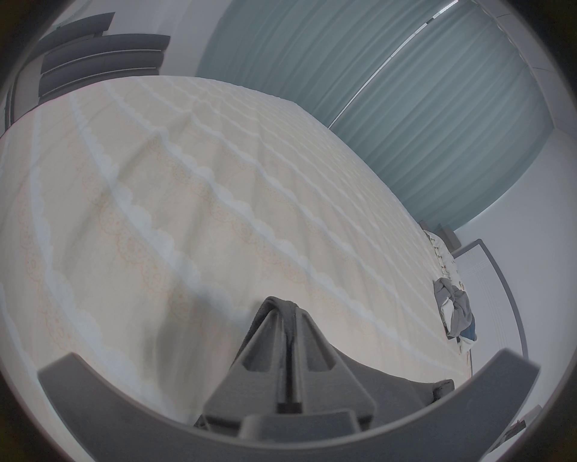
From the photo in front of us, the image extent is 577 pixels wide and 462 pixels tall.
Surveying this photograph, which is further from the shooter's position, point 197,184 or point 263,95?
point 263,95

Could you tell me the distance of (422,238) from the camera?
2.614ft

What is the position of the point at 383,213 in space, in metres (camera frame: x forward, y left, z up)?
(0.451, -0.306, 0.055)

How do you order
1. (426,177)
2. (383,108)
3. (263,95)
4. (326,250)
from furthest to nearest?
(426,177), (383,108), (263,95), (326,250)

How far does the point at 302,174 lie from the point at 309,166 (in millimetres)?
59

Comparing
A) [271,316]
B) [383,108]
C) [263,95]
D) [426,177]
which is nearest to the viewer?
[271,316]

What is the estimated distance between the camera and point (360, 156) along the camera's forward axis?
47.84 inches

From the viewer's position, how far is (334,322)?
13.8 centimetres

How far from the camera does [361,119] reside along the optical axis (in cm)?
103.4

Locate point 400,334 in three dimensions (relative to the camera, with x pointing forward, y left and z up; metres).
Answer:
(0.184, -0.179, -0.163)

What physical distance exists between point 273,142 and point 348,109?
1.217 m

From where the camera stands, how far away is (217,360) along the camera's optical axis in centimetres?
7.4

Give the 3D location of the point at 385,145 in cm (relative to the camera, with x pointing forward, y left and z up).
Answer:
(107.9, -82.7, 72.4)

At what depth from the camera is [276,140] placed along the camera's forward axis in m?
0.295

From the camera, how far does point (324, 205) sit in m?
0.250

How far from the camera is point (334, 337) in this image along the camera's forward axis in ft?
0.421

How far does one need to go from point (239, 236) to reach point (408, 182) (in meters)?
1.612

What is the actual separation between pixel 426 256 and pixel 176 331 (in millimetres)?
910

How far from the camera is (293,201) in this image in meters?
0.207

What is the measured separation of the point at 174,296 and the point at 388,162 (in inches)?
61.78

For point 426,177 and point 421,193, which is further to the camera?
point 421,193

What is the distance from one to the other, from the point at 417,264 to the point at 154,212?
645mm

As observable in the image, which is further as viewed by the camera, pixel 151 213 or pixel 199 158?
pixel 199 158
